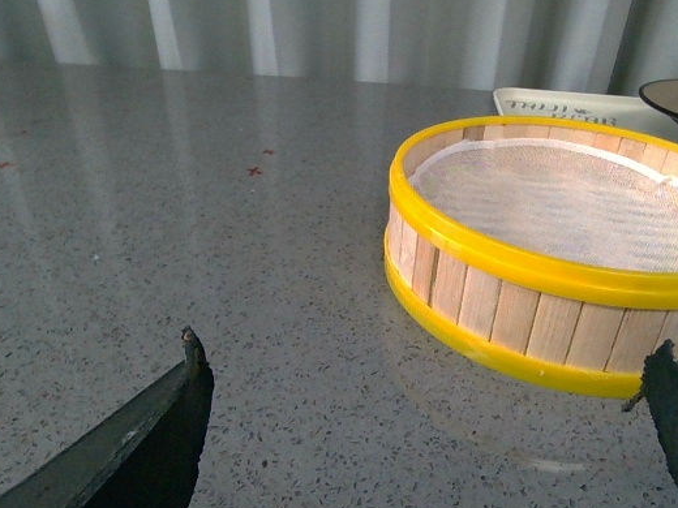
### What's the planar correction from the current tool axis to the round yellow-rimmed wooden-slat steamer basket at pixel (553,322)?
right 2.7 in; down 2.7 in

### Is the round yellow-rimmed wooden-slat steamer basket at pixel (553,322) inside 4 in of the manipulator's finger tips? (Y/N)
N

